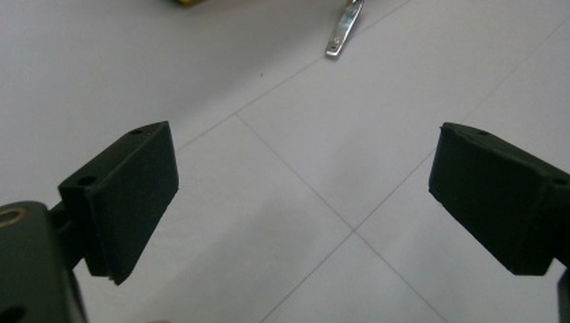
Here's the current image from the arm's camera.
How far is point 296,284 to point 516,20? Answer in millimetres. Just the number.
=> 251
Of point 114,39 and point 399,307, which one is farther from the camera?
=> point 114,39
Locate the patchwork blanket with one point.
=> not in this picture
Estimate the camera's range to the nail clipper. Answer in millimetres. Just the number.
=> 205
